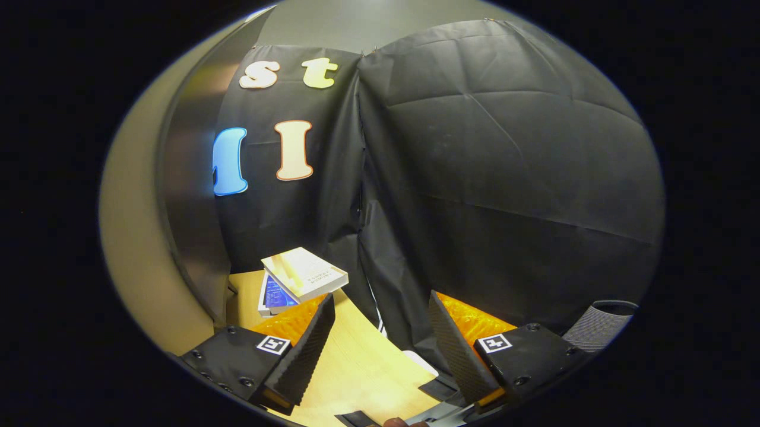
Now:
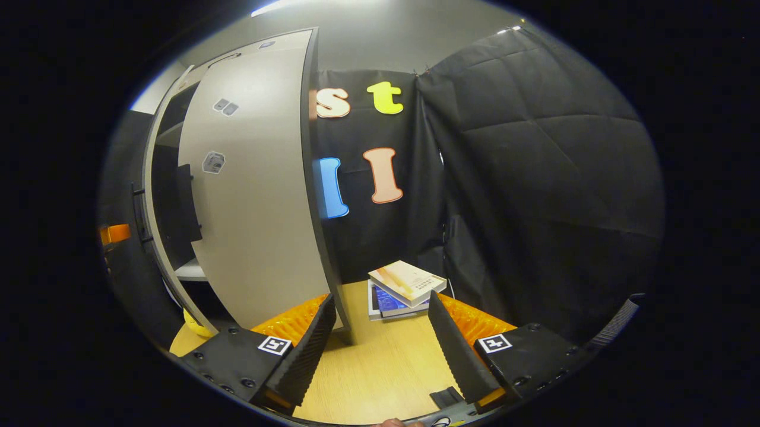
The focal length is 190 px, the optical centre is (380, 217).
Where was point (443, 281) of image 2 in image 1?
[343, 274]
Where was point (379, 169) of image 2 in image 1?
[289, 143]
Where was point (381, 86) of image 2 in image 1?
[318, 61]
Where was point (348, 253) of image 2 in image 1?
[245, 236]
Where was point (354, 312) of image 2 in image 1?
[245, 306]
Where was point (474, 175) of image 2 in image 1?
[394, 153]
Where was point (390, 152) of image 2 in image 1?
[306, 125]
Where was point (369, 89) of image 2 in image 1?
[304, 63]
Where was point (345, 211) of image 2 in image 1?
[243, 187]
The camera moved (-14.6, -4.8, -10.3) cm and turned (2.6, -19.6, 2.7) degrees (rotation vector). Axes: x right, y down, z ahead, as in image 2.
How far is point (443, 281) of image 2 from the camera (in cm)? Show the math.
Same point in image 1: (343, 274)
Lens distortion: too large to triangulate
Depth ≈ 62.5 cm
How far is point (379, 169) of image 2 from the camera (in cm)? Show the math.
Same point in image 1: (289, 143)
Lens distortion: too large to triangulate
Depth ≈ 92.8 cm
